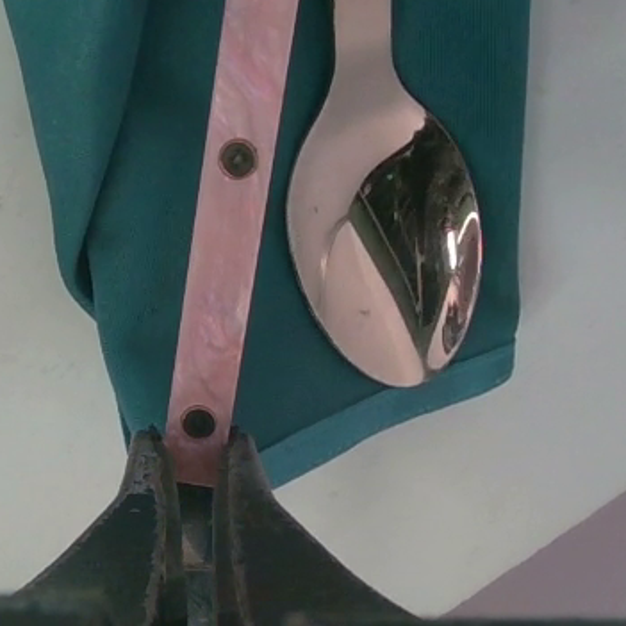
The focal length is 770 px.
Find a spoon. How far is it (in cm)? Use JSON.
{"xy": [382, 211], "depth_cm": 15.6}
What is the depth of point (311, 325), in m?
0.172
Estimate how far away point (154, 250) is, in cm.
15.4
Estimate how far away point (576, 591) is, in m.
0.265
